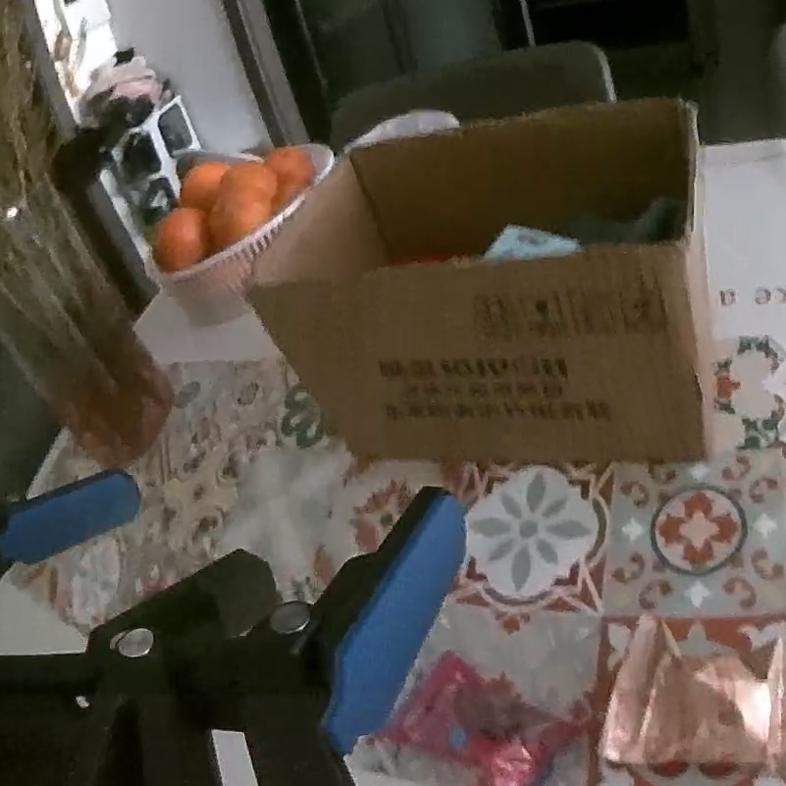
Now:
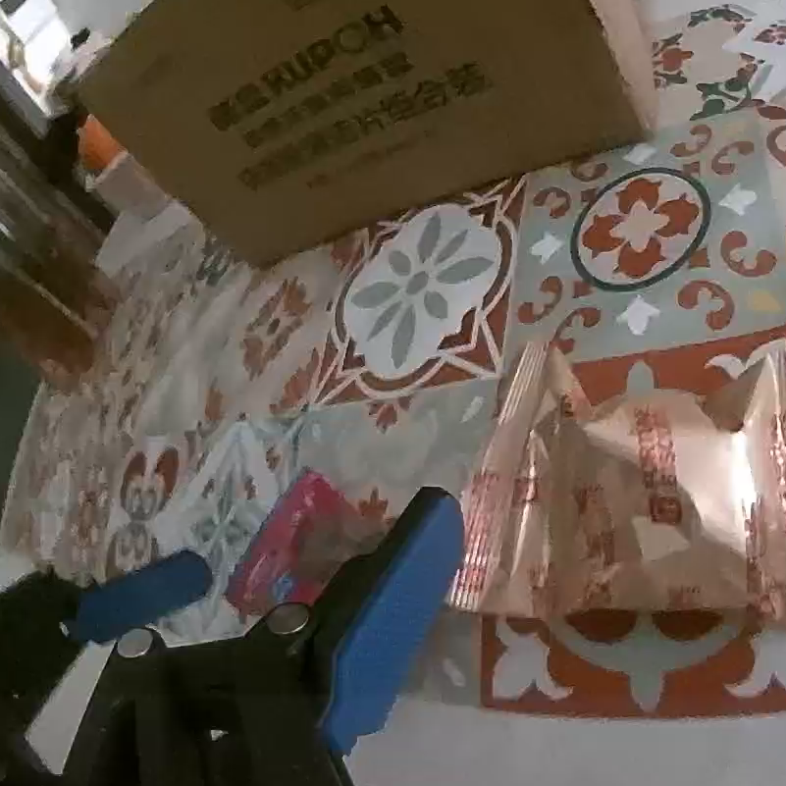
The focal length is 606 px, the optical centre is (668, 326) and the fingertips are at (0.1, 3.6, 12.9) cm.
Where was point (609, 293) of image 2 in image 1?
[678, 575]
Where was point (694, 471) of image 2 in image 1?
[743, 699]
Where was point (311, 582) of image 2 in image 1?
[479, 737]
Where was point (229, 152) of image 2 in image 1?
[384, 390]
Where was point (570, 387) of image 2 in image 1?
[676, 649]
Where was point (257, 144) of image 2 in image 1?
[411, 394]
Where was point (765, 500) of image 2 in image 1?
[773, 714]
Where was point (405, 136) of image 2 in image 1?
[538, 425]
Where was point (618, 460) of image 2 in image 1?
[707, 692]
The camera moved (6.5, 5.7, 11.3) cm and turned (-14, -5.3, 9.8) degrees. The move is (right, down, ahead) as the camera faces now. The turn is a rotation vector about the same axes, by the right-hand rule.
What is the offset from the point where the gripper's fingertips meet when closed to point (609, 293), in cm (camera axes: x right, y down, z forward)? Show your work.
In image 1: (678, 575)
Lens distortion: small
With the camera's turn undone = (678, 575) rotated by (14, 5.3, -9.8) degrees = (760, 407)
Disparity in x = 760 - 609 = 151 px
Pixels from centre = 760 - 668 = 92 px
Depth = (focal length * move right - pixels from centre * move ahead) / disparity = (606 * 6.5 - 92 * 11.3) / 151 = (3939 - 1039.6) / 151 = 2899.4 / 151 = 19.2 cm
Right of the camera = (x - centre x) * depth / focal length = (609 - 668) * 19.2 / 606 = -1.9 cm
Down from the camera = (y - centre y) * depth / focal length = (293 - 326) * 19.2 / 606 = -1.0 cm
Offset = (right, down, depth) - fingertips = (-1.9, -1.0, 19.2) - (0.1, 3.6, 12.9) = (-2.0, -4.6, 6.3) cm
Between the fingers? no
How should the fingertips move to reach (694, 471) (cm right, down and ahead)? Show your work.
In image 1: (743, 699)
Lens distortion: too large to triangulate
Estimated depth: about 11.7 cm
Right of the camera = (x - centre x) * depth / focal length = (694 - 668) * 11.7 / 606 = 0.5 cm
Down from the camera = (y - centre y) * depth / focal length = (471 - 326) * 11.7 / 606 = 2.8 cm
Offset = (right, down, depth) - fingertips = (0.5, 2.8, 11.7) - (0.1, 3.6, 12.9) = (0.4, -0.8, -1.2) cm
Between the fingers? maybe
